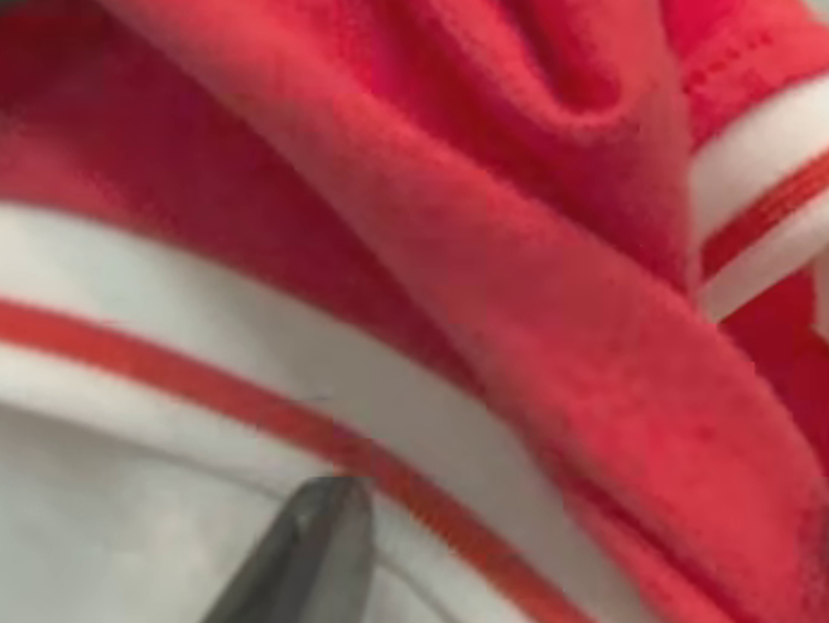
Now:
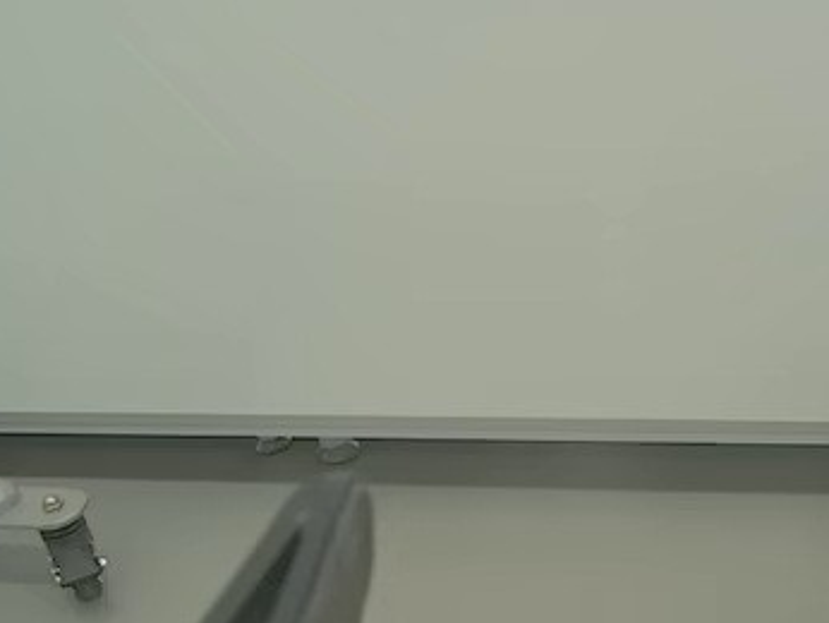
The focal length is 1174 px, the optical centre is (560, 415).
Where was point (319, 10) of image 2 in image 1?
out of view
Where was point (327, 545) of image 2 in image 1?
on the gripper
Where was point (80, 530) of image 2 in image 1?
hidden
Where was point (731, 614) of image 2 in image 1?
out of view
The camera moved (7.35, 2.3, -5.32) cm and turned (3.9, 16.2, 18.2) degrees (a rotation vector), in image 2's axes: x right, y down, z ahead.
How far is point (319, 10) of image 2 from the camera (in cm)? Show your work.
In image 1: out of view, so can't triangulate
Depth ≈ 77.4 cm
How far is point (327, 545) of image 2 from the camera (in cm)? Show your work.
In image 1: it moves with the camera, so can't triangulate
Depth ≈ 9.9 cm
